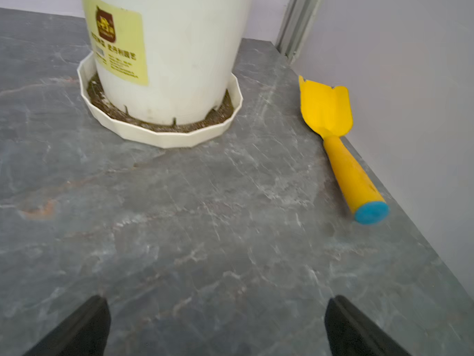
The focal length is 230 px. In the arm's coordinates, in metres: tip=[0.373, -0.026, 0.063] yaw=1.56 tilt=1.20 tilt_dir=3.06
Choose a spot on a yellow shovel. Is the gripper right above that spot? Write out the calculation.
Yellow shovel: at (345, 167)
Where the gripper would land: (200, 335)
Offset right in the image ~ 0.123 m
Offset up in the image ~ 0.123 m
Image right, in the arm's axes = (cos(yaw), sin(yaw)) = (cos(1.56), sin(1.56)) = (0.011, 1.000)
Image up, in the arm's axes = (-sin(yaw), cos(yaw)) = (-1.000, 0.011)
Move = offset right * image right + offset up * image up = 0.123 * (0.011, 1.000) + 0.123 * (-1.000, 0.011) = (-0.122, 0.124) m
Goal = tip + move = (0.373, -0.026) + (-0.122, 0.124) = (0.251, 0.098) m
Distance to move = sqrt((-0.122)**2 + 0.124**2) = 0.174 m
Lined up (within 0.02 m)? 0.174 >= 0.02, so no
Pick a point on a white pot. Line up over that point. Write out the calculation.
White pot: at (169, 48)
Where the gripper would land: (200, 335)
Offset right in the image ~ -0.042 m
Offset up in the image ~ 0.153 m
Image right, in the arm's axes = (cos(yaw), sin(yaw)) = (cos(1.56), sin(1.56)) = (0.011, 1.000)
Image up, in the arm's axes = (-sin(yaw), cos(yaw)) = (-1.000, 0.011)
Move = offset right * image right + offset up * image up = -0.042 * (0.011, 1.000) + 0.153 * (-1.000, 0.011) = (-0.153, -0.040) m
Goal = tip + move = (0.373, -0.026) + (-0.153, -0.040) = (0.220, -0.066) m
Distance to move = sqrt((-0.153)**2 + (-0.040)**2) = 0.158 m
Lined up before moving (within 0.02 m)? 0.158 >= 0.02, so no
